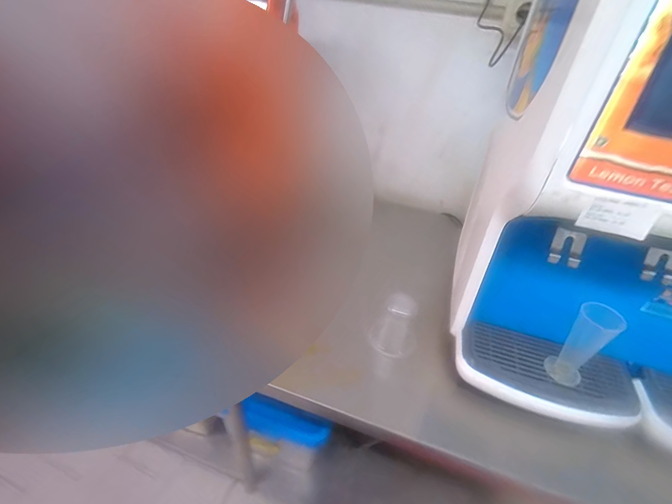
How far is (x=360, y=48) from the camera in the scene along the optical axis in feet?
3.04

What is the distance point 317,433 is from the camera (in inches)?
37.02

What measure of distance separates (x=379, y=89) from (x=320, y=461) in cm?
119.9

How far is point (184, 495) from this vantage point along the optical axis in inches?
46.14

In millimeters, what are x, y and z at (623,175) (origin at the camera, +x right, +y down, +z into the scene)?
(274, -73, 329)

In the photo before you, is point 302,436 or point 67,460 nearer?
point 302,436

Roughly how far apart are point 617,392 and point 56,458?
1628 millimetres

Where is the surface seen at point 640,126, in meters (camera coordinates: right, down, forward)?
(0.269, -0.111, 0.305)

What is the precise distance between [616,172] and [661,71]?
8.6 cm

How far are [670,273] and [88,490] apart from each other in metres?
1.66

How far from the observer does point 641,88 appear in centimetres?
29.1

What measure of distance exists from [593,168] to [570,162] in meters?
0.02

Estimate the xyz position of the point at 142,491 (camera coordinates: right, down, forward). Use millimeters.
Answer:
(-659, 818, 1176)

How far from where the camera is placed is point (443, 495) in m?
1.20

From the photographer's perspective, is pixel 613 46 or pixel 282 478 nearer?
pixel 613 46

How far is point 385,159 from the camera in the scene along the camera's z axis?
106.0cm

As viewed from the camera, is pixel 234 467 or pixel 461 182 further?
pixel 234 467

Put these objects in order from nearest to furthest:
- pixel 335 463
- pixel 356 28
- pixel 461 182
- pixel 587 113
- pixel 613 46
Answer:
pixel 613 46 < pixel 587 113 < pixel 356 28 < pixel 461 182 < pixel 335 463

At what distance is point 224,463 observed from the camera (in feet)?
3.93

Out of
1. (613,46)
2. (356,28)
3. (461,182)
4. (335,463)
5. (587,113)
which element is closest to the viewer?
(613,46)

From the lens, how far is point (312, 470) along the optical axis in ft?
3.83

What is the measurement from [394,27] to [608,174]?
751mm

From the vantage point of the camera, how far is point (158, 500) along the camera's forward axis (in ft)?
3.83
